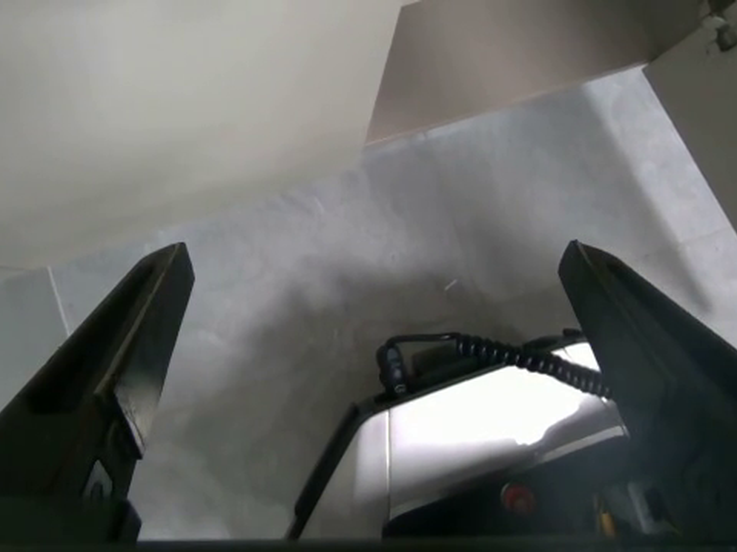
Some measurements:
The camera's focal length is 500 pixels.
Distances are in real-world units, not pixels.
As the crow flies, pixel (240, 103) to pixel (484, 393) is 12.8 inches.
The estimated depth of pixel (289, 296) from the camera is 27.5 inches.
From the viewpoint of this photo, pixel (484, 393) is 18.5 inches away.
Pixel (266, 72) sits 12.2 inches from the camera.
The camera depth at pixel (255, 479) is 27.1 inches.
